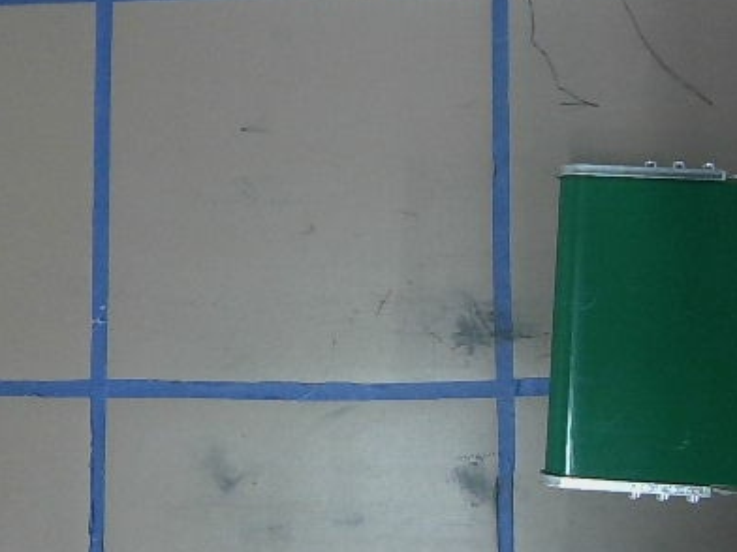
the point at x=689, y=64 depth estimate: 48.8cm
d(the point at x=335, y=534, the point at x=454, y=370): 11.7cm
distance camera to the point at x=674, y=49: 49.0cm
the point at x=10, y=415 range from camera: 54.4cm
